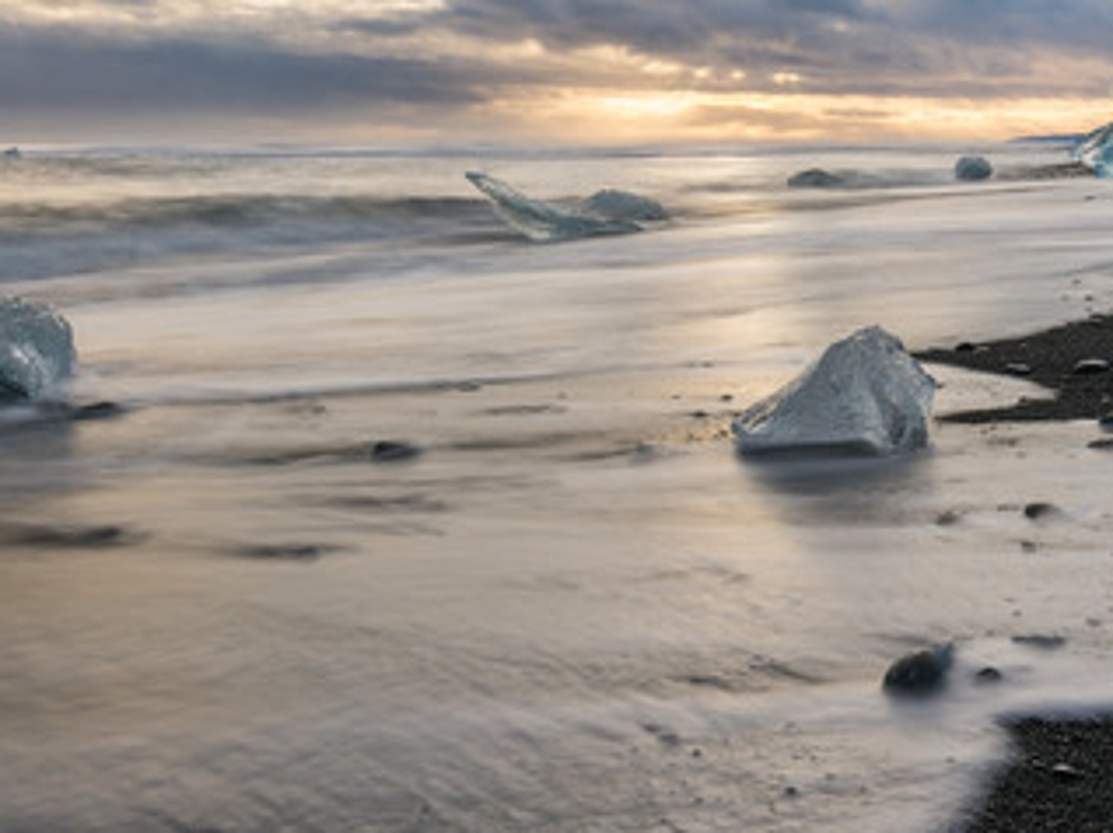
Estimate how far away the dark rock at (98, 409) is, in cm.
493.0
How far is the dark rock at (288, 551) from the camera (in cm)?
296.9
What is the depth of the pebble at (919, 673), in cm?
199.8
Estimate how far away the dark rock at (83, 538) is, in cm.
321.3
